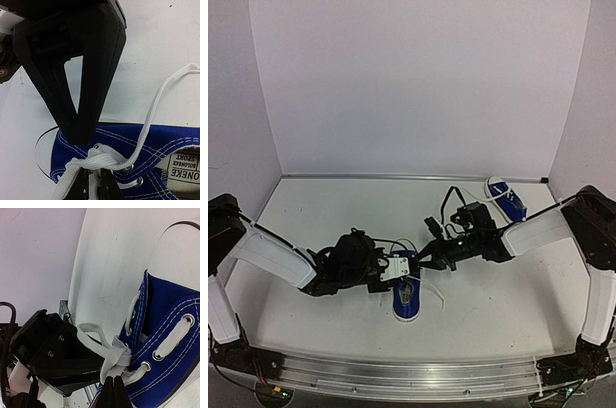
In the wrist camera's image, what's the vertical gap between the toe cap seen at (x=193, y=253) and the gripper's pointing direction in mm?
up by 84 millimeters
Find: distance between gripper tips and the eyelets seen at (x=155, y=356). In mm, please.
32 millimeters
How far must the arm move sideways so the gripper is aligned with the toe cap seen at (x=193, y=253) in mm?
right by 49 millimeters
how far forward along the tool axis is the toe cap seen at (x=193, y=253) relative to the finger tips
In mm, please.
25 millimeters
